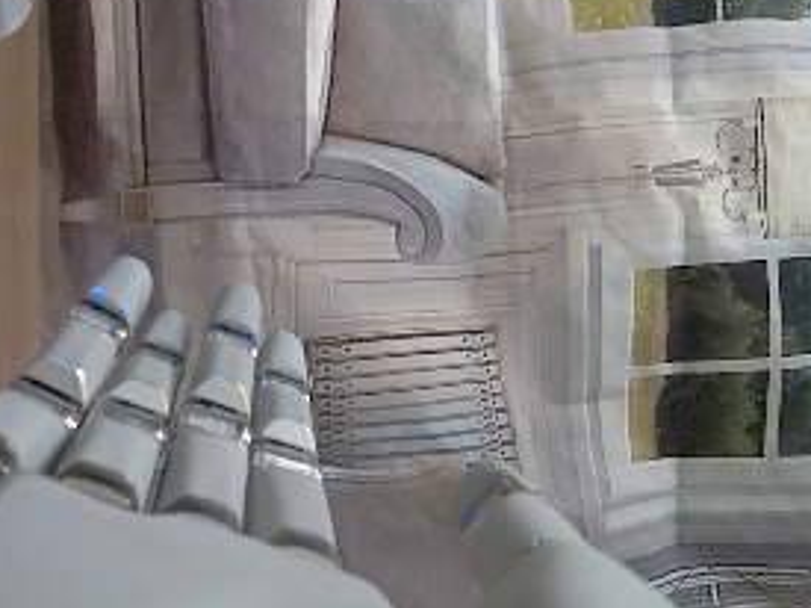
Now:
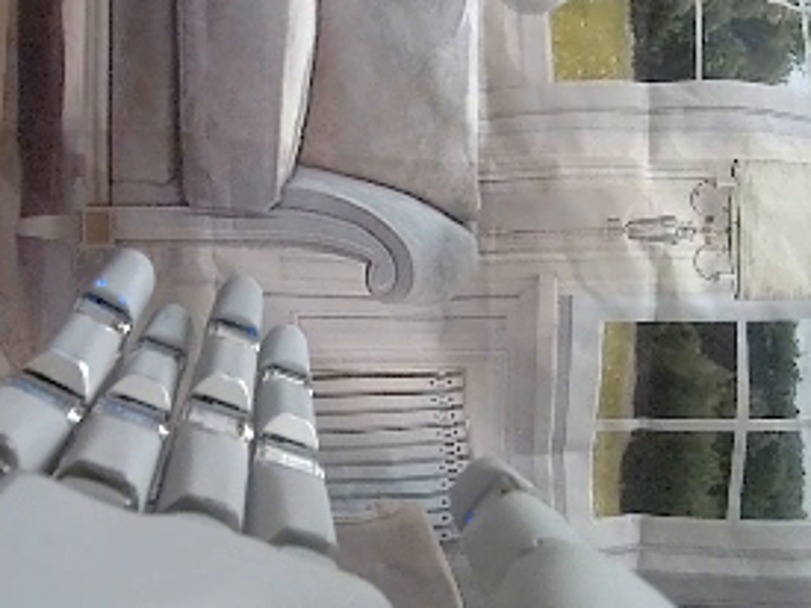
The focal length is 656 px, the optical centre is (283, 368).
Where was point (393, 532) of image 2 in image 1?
[435, 488]
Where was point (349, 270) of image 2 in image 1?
[380, 234]
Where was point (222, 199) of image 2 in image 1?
[254, 172]
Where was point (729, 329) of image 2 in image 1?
[760, 267]
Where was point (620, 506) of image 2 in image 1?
[657, 449]
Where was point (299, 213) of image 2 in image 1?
[328, 182]
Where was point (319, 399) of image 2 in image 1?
[358, 365]
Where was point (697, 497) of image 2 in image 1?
[734, 436]
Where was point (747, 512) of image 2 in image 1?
[785, 448]
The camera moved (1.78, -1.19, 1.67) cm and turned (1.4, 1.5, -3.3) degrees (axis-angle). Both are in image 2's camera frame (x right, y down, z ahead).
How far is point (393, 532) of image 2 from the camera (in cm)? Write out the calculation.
Match in image 1: (435, 488)
Lens distortion: small, but non-square pixels can throw off triangulation
Depth by eye ≈ 54.3 cm
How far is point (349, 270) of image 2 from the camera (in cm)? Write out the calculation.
Match in image 1: (380, 234)
Lens distortion: small, but non-square pixels can throw off triangulation
Depth by eye ≈ 54.1 cm
